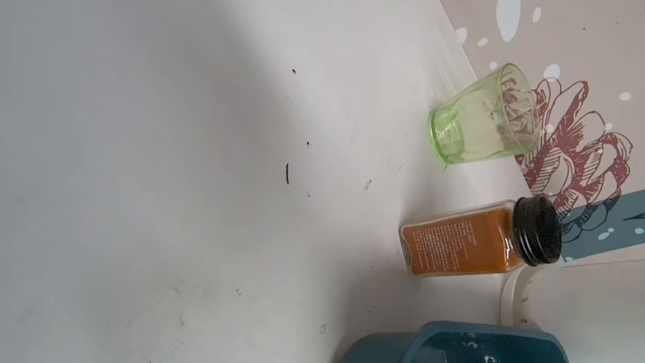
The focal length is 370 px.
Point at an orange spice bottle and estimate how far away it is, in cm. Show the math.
Location: (499, 237)
Endpoints: (404, 257), (559, 225)
Size in pixels = sqrt((559 - 404)^2 + (257 - 225)^2) = 158 px
Real size ≈ 11.2 cm
Depth = focal length * real size / size in pixels = 370 * 11.2 / 158 = 26.2 cm
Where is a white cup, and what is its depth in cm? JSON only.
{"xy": [637, 319], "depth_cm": 30.0}
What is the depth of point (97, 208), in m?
0.171
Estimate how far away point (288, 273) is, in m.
0.231
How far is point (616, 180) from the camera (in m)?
0.496
